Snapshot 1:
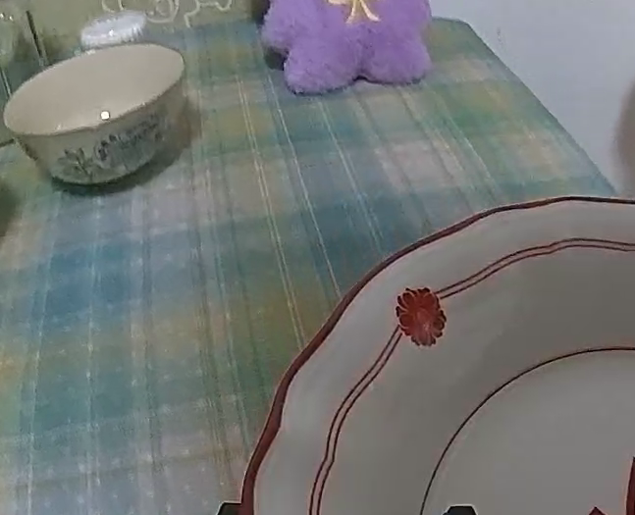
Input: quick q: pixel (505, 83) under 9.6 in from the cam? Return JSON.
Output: {"value": false}
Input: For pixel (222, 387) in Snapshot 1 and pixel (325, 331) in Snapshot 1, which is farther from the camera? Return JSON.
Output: {"value": "pixel (222, 387) in Snapshot 1"}
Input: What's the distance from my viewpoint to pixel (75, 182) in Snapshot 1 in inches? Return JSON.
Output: {"value_in": 14.5}
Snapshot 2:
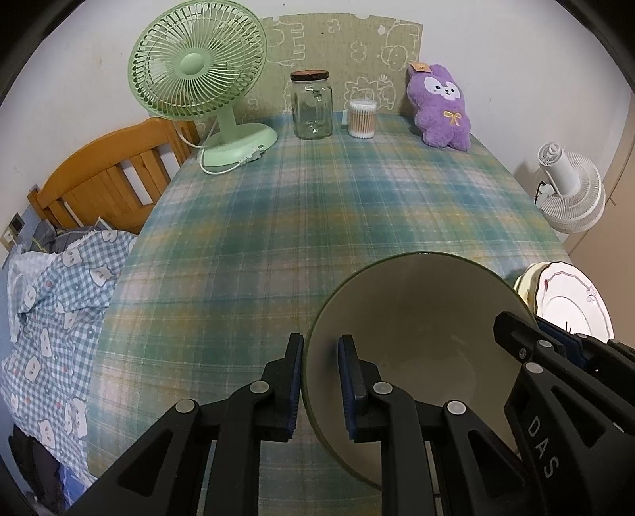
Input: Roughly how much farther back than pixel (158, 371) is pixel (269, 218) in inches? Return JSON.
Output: {"value_in": 4.4}
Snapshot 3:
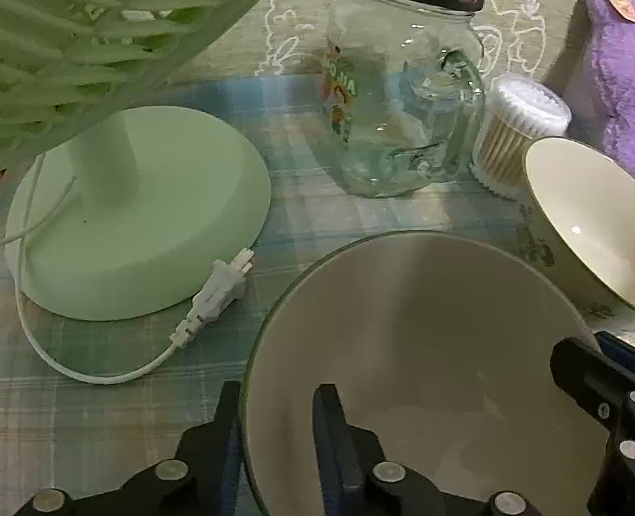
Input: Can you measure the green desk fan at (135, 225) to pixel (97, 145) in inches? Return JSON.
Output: {"value_in": 1.9}
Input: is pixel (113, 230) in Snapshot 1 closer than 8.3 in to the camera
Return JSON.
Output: {"value": false}
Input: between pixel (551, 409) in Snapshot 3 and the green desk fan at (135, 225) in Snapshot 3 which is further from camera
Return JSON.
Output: {"value": "green desk fan at (135, 225) in Snapshot 3"}
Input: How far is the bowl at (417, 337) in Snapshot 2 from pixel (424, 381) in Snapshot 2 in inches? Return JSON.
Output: {"value_in": 1.2}
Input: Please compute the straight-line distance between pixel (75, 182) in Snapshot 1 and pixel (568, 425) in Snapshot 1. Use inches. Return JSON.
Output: {"value_in": 13.1}
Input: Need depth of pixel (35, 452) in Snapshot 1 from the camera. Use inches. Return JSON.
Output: {"value_in": 9.9}
